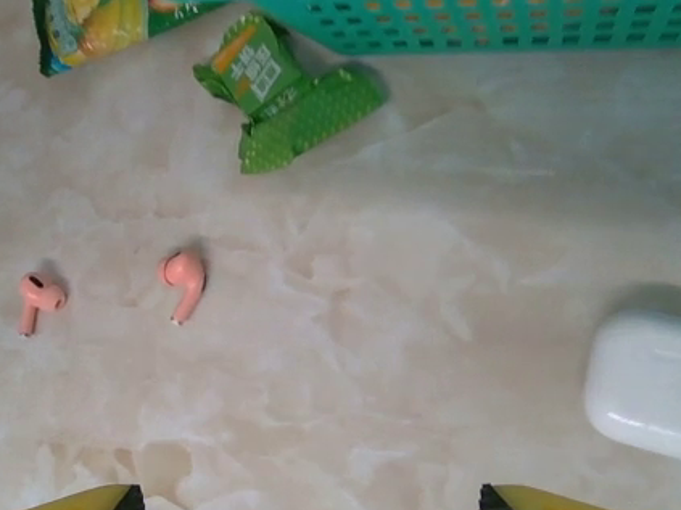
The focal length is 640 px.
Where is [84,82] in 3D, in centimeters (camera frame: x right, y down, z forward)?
(-13.5, -9.1, 33.0)

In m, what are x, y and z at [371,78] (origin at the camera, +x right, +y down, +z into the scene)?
(0.013, -0.077, 0.279)

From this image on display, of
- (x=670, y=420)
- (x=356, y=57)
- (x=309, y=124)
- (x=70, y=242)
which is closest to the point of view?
(x=670, y=420)

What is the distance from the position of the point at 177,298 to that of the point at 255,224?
0.049 meters

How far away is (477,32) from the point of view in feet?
0.783

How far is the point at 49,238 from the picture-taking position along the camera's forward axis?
314 mm

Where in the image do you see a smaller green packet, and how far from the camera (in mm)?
(285, 102), 268 mm

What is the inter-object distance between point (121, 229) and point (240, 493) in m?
0.136

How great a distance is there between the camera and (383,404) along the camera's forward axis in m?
0.246

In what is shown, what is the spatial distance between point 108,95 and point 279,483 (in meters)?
0.211

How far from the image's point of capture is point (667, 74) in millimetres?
243

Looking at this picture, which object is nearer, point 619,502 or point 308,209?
point 619,502

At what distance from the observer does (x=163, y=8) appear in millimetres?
307

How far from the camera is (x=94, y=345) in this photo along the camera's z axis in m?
0.291

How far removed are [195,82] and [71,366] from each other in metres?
0.149

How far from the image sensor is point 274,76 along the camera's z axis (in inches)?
10.67

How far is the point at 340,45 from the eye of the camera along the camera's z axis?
0.267 meters

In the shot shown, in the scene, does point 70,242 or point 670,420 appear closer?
point 670,420
